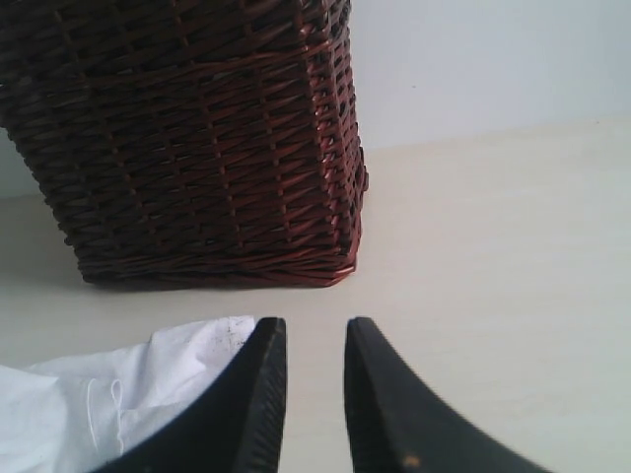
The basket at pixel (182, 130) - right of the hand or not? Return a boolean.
False
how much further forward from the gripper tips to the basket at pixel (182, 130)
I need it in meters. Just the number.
0.263
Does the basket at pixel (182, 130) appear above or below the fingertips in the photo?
Above
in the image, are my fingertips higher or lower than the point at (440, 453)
Higher
